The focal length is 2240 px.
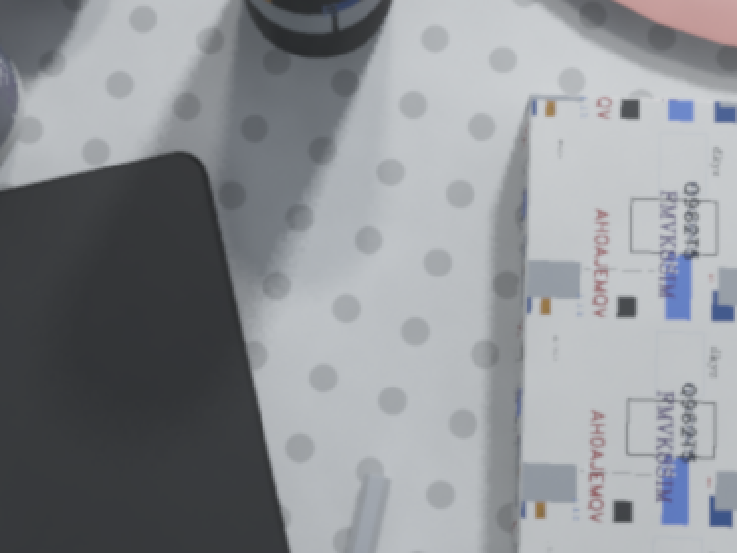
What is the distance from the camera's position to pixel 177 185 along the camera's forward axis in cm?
76.0

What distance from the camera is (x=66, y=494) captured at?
748 mm

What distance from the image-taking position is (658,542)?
72.1 centimetres

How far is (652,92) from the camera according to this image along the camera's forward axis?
0.776 metres

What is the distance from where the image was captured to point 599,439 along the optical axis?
72.6cm

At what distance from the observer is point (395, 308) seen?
76.7 cm

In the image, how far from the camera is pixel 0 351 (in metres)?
0.754

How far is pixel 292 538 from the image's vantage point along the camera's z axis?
2.486 ft

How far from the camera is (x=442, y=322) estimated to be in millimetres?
766
